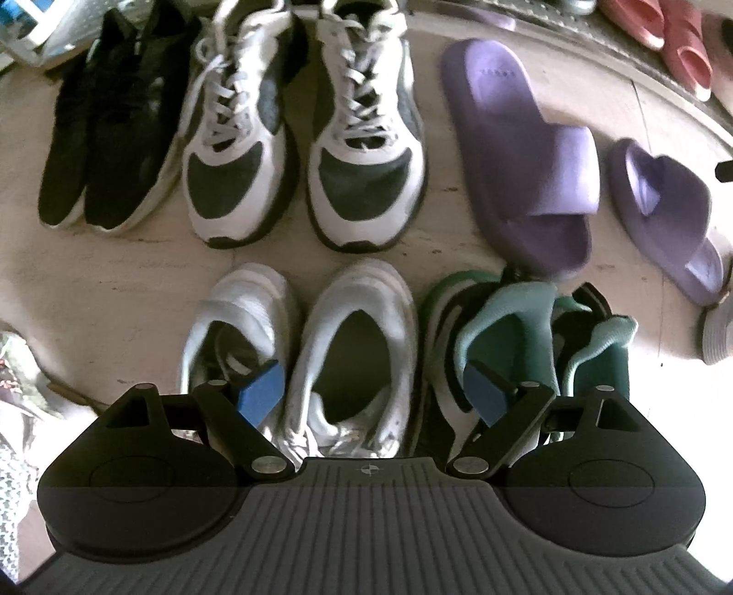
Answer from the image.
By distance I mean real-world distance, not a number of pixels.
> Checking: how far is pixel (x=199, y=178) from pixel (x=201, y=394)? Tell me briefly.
~7.8 in
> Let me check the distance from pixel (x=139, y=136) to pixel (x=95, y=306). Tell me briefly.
Straight line: 7.3 in.
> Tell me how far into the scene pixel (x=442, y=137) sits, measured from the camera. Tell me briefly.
Roughly 11.2 in.
